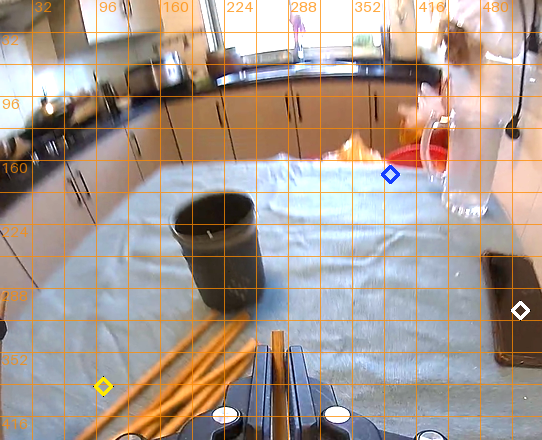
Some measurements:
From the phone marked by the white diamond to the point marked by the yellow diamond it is eighteen inches.
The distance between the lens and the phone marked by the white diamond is nine inches.
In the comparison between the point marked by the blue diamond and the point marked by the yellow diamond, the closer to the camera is the point marked by the yellow diamond.
